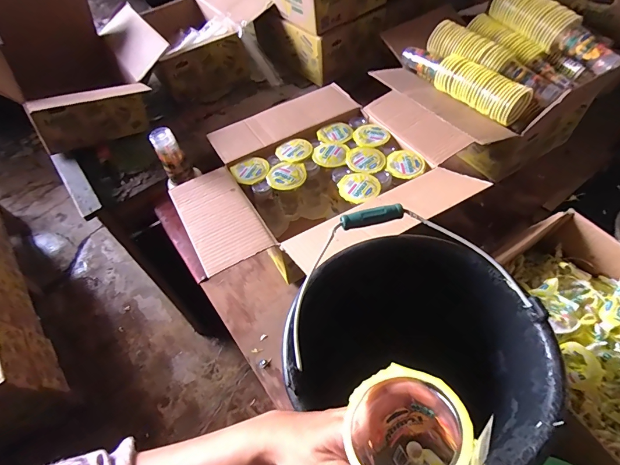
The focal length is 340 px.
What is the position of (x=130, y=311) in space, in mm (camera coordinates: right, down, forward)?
(-731, 319, 1380)

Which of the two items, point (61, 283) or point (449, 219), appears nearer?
point (449, 219)

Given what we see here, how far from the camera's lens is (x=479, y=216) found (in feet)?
2.377

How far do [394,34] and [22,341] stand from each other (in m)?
1.411

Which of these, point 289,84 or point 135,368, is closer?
point 289,84

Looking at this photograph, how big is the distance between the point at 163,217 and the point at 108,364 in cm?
79.1

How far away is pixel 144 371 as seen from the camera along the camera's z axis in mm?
1258

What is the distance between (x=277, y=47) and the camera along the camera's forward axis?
3.271ft

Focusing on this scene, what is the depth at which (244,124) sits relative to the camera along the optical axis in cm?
77.9

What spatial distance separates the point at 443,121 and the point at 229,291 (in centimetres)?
53.3

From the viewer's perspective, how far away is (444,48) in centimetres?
76.7

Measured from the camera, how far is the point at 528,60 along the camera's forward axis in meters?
0.731

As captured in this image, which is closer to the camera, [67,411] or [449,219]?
[449,219]

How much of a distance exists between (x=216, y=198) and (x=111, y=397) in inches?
39.42

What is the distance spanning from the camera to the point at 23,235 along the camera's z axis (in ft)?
5.167

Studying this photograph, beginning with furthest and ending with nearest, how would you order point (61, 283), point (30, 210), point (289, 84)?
point (30, 210) → point (61, 283) → point (289, 84)

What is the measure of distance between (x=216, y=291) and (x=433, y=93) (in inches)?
24.18

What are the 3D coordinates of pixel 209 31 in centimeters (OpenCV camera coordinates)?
(-29.3, -58.6, 100.3)

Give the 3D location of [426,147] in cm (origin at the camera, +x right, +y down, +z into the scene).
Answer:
(22.7, -16.6, 67.7)

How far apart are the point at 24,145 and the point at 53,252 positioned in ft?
2.963

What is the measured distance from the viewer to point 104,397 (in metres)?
1.182

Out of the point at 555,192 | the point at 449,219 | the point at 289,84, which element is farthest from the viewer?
the point at 289,84

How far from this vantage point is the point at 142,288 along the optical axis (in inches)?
57.00
